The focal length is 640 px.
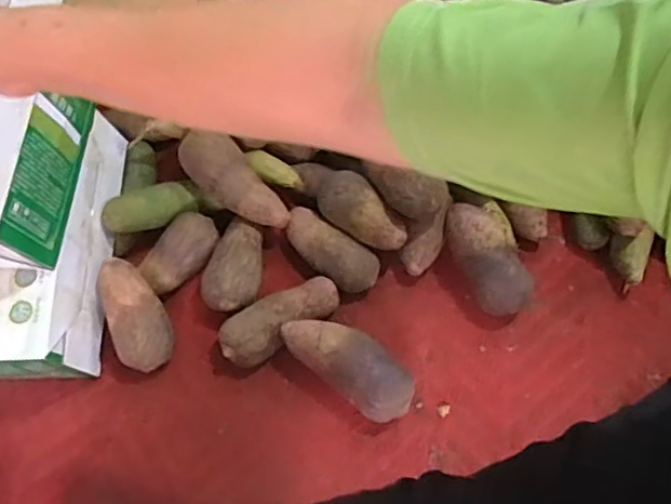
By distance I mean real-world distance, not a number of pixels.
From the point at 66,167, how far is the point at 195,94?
0.466 meters

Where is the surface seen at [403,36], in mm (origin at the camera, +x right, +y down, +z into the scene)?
(31, -99, 291)

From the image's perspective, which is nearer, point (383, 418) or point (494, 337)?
point (383, 418)

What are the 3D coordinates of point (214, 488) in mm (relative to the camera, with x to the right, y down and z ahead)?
(-147, 288, 779)

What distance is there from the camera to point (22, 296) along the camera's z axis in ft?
2.452

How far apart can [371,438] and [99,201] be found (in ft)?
1.621

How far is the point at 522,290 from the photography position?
814mm

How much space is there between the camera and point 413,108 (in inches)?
11.39

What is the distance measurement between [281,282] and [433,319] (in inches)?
8.56

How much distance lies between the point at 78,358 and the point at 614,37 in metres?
0.727

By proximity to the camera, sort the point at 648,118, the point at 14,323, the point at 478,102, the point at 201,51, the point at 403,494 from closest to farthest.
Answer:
the point at 648,118 → the point at 478,102 → the point at 201,51 → the point at 403,494 → the point at 14,323

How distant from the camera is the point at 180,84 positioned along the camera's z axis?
13.25 inches

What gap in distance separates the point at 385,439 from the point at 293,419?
119mm

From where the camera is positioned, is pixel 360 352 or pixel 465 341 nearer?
pixel 360 352

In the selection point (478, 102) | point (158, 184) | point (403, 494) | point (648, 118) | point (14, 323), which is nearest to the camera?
point (648, 118)

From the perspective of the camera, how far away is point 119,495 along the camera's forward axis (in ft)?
2.548

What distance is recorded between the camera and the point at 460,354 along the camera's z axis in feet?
2.798

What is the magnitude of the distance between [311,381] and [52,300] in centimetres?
33.3

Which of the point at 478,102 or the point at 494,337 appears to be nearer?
the point at 478,102

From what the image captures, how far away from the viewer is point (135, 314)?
0.796m

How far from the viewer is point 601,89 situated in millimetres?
241

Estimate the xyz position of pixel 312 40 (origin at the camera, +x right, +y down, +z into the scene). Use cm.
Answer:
(-1.1, -10.5, 31.8)

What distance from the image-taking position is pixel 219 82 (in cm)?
33.3
